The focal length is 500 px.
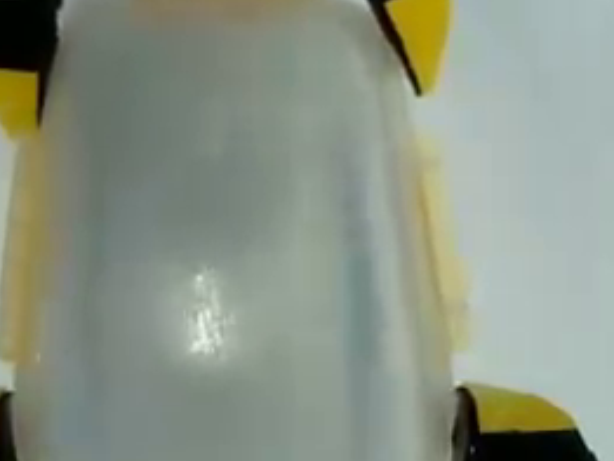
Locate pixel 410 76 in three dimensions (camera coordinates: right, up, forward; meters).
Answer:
(0.034, 0.048, 0.151)

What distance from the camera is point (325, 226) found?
0.519ft

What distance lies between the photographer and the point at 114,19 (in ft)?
0.53

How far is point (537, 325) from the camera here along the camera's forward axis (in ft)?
0.68

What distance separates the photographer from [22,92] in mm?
125

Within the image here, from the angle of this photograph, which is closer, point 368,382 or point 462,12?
point 368,382

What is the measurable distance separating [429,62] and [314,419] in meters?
0.11

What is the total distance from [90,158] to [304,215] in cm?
7.1

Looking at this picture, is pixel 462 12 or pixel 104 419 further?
pixel 462 12

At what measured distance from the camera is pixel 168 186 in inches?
5.97

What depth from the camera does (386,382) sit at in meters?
0.15

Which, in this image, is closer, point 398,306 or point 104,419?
point 104,419

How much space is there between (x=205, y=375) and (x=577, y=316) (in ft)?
0.57

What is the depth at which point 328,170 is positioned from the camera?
162 mm

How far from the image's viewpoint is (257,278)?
15.0cm

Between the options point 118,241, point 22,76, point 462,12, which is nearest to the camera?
point 22,76

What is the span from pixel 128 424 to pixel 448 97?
0.665ft

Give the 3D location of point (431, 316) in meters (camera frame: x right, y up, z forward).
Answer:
(0.040, -0.028, 0.155)

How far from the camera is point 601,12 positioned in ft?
0.97

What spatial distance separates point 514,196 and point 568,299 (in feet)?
0.19

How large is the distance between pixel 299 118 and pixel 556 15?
231 mm

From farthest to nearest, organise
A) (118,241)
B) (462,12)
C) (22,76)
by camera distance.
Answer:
(462,12)
(118,241)
(22,76)

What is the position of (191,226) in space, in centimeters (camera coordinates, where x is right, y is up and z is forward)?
(-3.5, 0.1, 15.0)
